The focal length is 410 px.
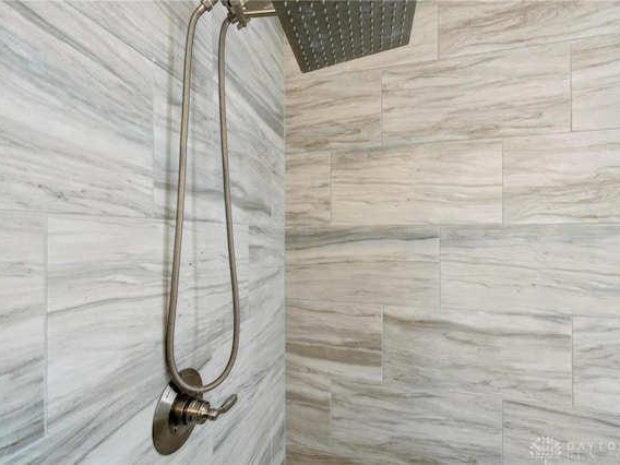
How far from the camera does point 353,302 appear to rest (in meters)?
1.35

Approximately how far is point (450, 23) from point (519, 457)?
52.1 inches

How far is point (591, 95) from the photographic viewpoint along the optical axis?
1.16 meters

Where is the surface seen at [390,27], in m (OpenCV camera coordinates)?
(0.13, -0.34, 0.69)

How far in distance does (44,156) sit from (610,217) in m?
1.33

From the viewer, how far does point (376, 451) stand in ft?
4.38

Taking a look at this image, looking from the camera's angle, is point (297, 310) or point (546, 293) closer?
point (546, 293)

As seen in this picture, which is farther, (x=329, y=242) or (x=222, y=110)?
(x=329, y=242)

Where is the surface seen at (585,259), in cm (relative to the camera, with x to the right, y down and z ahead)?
(77, 8, 116)

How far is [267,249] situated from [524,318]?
2.58 ft

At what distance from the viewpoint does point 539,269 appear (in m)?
1.19

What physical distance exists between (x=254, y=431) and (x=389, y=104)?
1085mm

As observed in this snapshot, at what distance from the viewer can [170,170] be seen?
2.48 feet

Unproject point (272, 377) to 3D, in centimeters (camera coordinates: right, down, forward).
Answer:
(-12, 47, 131)

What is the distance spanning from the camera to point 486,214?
1.23m

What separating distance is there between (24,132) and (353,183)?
99 cm

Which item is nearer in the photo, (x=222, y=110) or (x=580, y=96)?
(x=222, y=110)

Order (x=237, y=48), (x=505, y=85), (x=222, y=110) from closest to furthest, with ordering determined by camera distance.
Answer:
(x=222, y=110)
(x=237, y=48)
(x=505, y=85)

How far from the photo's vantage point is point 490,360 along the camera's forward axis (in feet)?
4.06

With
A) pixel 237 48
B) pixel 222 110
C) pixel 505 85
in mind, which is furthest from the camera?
pixel 505 85

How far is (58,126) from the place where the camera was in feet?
1.75

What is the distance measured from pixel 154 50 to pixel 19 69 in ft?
0.92

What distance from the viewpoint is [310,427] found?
4.61ft
